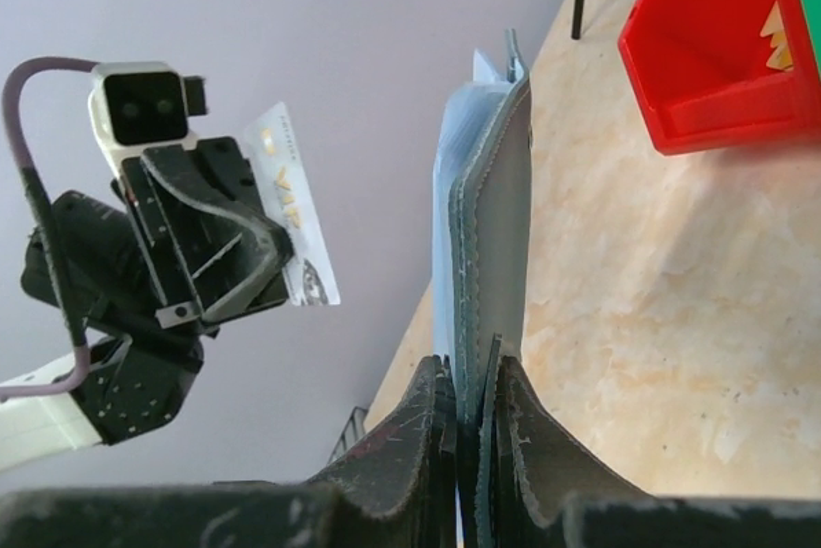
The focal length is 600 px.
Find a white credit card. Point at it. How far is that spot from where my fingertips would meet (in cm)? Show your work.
Where the fingertips would meet: at (477, 368), depth ≈ 14.9 cm
White credit card: at (268, 137), depth ≈ 26.0 cm
Ahead = object depth − fingertip depth = 26.0 − 14.9 = 11.1 cm
Right of the fingertips ≈ -9.5 cm
Down from the fingertips ≈ -8.6 cm
Distance = √(ahead² + right² + down²) = √(11.1² + (-9.5)² + (-8.6)²) = 17.0 cm
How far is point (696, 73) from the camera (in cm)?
32.5
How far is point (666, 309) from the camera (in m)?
0.322
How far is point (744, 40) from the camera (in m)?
0.332
